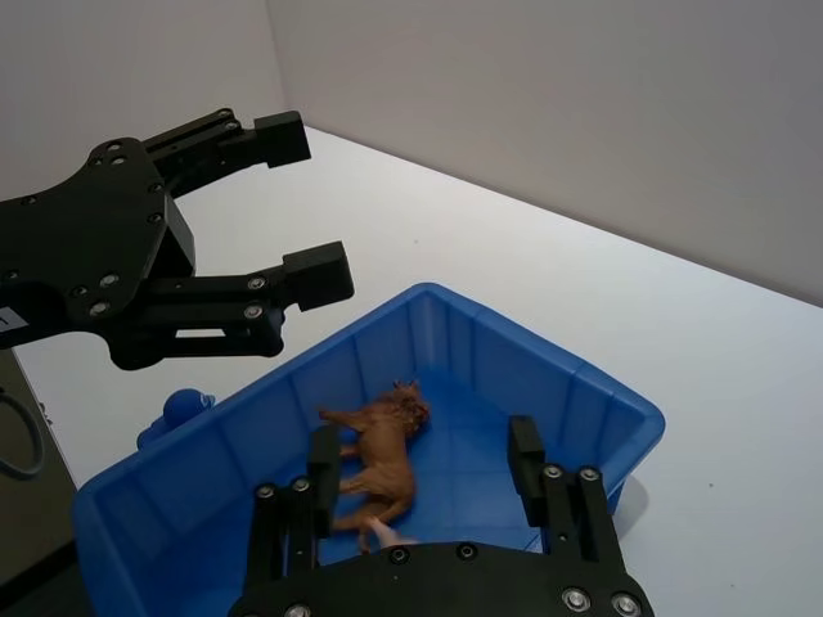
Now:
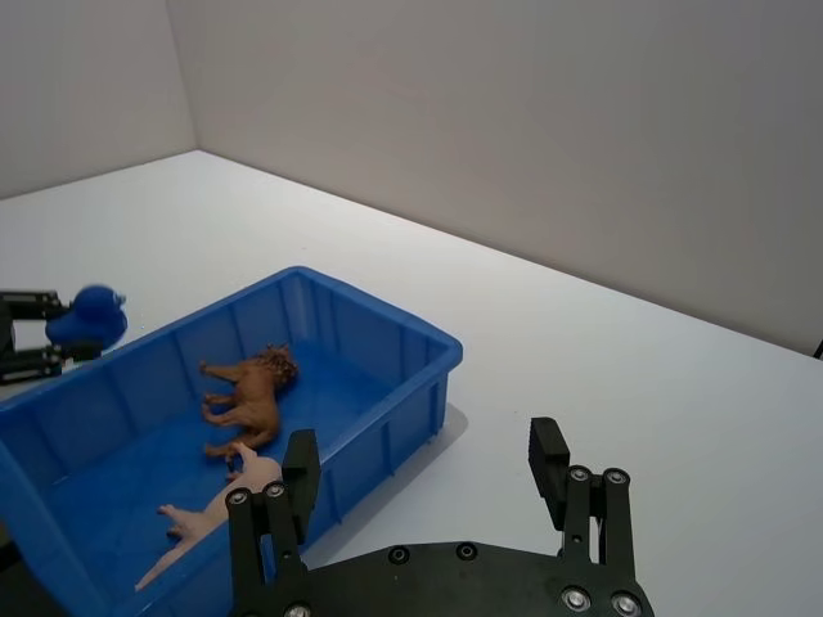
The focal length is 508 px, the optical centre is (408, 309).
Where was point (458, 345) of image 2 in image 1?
[658, 414]
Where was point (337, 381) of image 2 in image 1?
[476, 426]
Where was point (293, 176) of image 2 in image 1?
[397, 152]
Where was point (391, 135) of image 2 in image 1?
[520, 106]
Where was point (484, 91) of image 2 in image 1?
[654, 50]
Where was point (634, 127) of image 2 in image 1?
out of view
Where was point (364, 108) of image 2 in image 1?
[488, 74]
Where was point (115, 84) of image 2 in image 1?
[210, 54]
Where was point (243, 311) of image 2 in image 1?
[367, 342]
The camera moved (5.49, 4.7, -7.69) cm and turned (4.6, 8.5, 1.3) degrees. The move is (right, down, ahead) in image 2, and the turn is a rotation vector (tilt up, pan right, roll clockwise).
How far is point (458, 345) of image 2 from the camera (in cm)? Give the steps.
Same point in image 1: (658, 414)
Lens distortion: small
Corrected for the turn = (658, 414) rotated by (-4.6, -8.5, -1.3) degrees = (576, 445)
Shift in x = 576 − 458 = 118 px
Pixels from centre = 576 − 408 = 168 px
Depth = (focal length × move right − pixels from centre × move ahead) ÷ shift = (508 × 5.49 − 168 × (-7.69)) ÷ 118 = (2788.92 − (-1291.92)) ÷ 118 = 4080.84 ÷ 118 = 34.6 cm
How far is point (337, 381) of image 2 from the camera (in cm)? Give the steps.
Same point in image 1: (476, 426)
Lens distortion: small
Corrected for the turn = (476, 426) rotated by (-4.6, -8.5, -1.3) degrees = (404, 468)
Shift in y = 468 − 381 = 87 px
Pixels from centre = 468 − 309 = 159 px
Depth = (focal length × move down − pixels from centre × move ahead) ÷ shift = (508 × 4.7 − 159 × (-7.69)) ÷ 87 = (2387.6 − (-1222.71)) ÷ 87 = 3610.31 ÷ 87 = 41.5 cm
